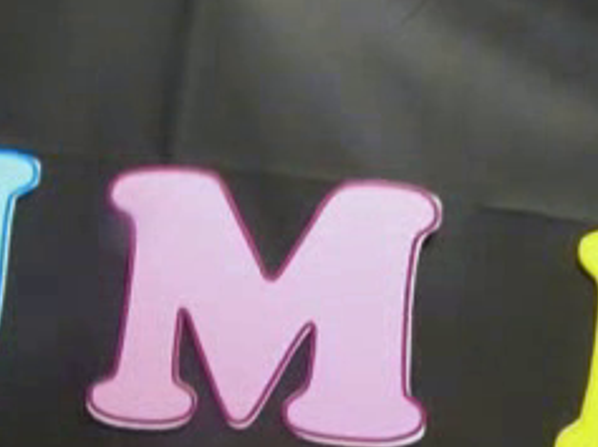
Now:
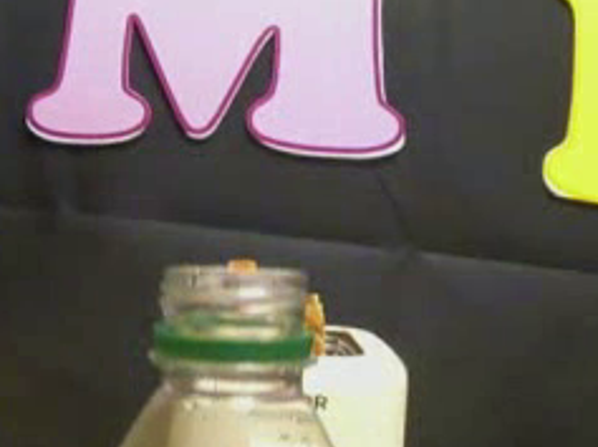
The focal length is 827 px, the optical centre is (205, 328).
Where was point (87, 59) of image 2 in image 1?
[141, 349]
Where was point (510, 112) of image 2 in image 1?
[529, 393]
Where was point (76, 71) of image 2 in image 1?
[131, 360]
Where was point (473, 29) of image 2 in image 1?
[499, 309]
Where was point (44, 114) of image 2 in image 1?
[102, 399]
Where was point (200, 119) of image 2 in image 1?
[241, 411]
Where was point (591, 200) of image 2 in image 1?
out of view
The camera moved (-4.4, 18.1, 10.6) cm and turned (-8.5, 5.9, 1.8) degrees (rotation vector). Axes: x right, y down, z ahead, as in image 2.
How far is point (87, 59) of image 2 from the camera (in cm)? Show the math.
Same point in image 1: (141, 349)
Lens distortion: too large to triangulate
Depth by eye ≈ 72.1 cm
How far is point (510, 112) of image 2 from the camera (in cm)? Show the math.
Same point in image 1: (529, 393)
Lens distortion: too large to triangulate
Depth by eye ≈ 72.4 cm
